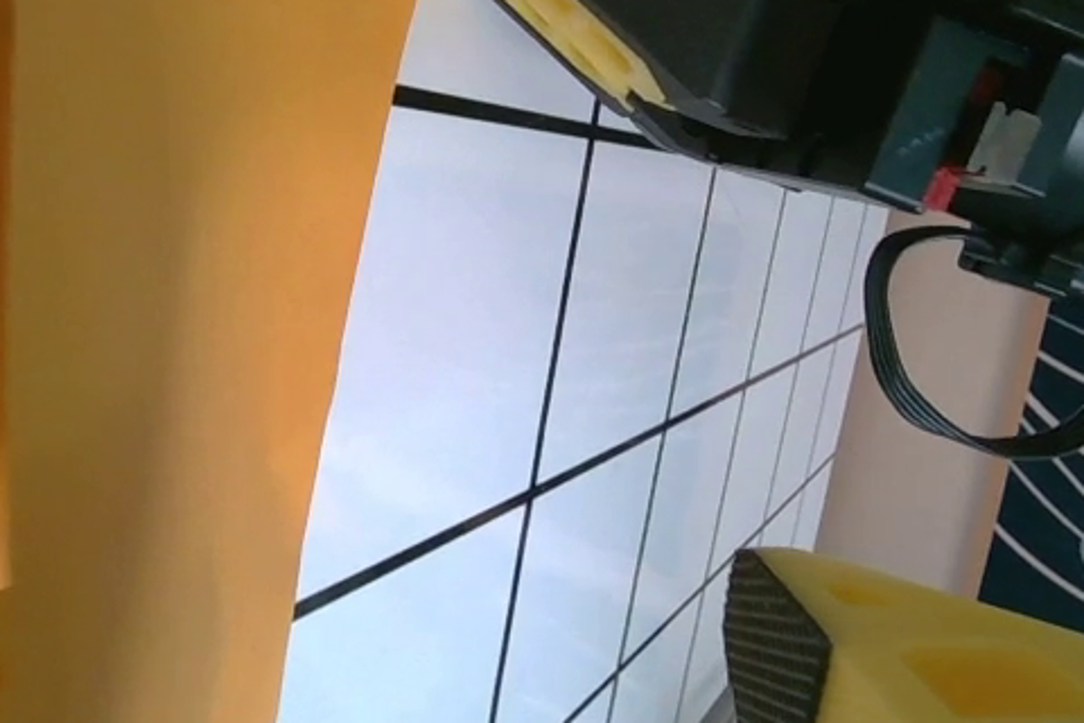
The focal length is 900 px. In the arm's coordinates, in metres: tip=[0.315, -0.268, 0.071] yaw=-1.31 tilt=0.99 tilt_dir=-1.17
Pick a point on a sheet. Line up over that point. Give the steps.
Sheet: pixel (82, 166)
Spot straight below the gripper: (105, 421)
Offset right in the picture ≈ 0.003 m
Offset up in the picture ≈ 0.037 m
Picture right, in the arm's axes = (cos(yaw), sin(yaw)) = (cos(-1.31), sin(-1.31)) = (0.258, -0.966)
Picture up, in the arm's axes = (-sin(yaw), cos(yaw)) = (0.966, 0.258)
Move = offset right · picture right + offset up · picture up = 0.003 · (0.258, -0.966) + 0.037 · (0.966, 0.258) = (0.037, 0.007) m
New position = tip + move = (0.315, -0.268) + (0.037, 0.007) = (0.352, -0.261) m
Length of the move = √(0.037² + 0.007²) = 0.038 m
Lined up before moving (within 0.02 m)? 0.038 ≥ 0.02, so no
